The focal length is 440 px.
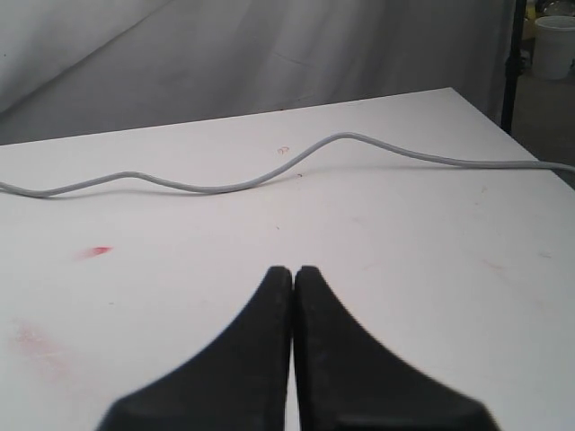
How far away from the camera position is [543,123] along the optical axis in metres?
2.259

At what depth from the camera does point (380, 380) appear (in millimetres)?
64

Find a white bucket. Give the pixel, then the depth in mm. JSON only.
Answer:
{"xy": [556, 46], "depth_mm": 2629}

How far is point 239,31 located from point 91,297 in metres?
0.666

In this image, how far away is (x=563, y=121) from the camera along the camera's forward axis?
2.260m

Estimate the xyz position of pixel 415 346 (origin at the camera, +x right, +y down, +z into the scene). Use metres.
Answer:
(0.091, 0.105, 0.316)

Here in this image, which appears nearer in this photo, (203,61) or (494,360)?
(494,360)

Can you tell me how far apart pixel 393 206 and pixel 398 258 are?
0.077 m

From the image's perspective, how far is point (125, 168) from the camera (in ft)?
1.877

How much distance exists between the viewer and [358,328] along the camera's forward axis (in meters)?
0.085

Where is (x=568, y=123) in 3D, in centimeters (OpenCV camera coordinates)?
(141.1, -37.3, 223.9)

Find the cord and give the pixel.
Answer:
(225, 188)

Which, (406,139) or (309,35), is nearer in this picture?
(406,139)

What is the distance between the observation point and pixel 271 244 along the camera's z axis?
0.420 meters

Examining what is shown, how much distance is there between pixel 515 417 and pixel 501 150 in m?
0.341

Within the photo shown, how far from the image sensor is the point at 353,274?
1.243 ft

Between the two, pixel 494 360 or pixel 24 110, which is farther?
pixel 24 110

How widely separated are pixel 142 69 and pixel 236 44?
7.74 inches

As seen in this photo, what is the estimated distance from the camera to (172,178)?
21.35 inches
